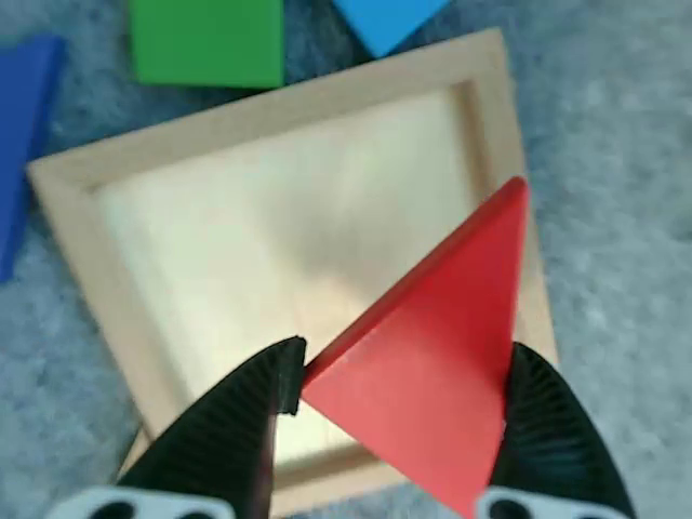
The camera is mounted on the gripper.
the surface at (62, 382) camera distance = 14.4 cm
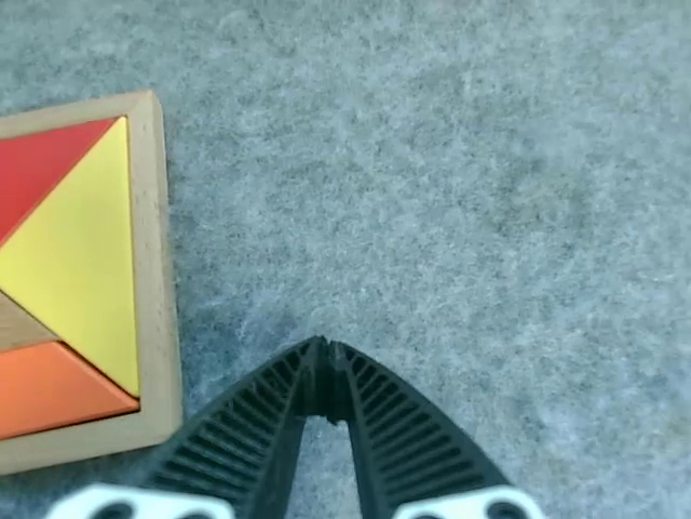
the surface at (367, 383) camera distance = 10.7 cm
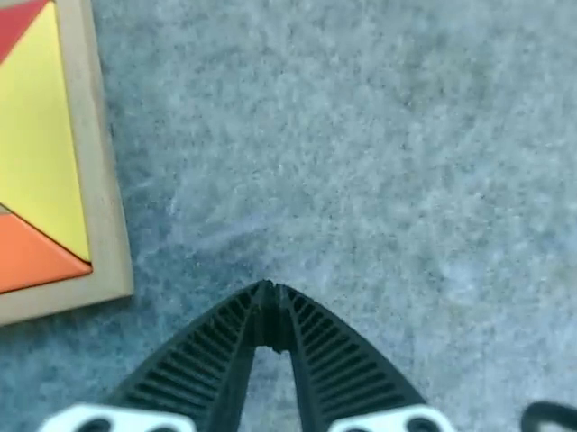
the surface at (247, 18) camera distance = 15.2 cm
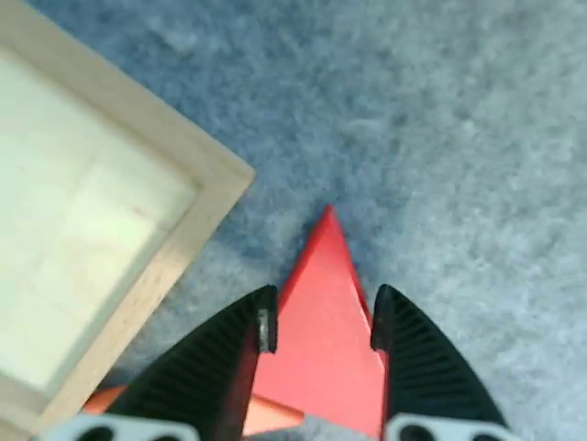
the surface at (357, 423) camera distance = 14.3 cm
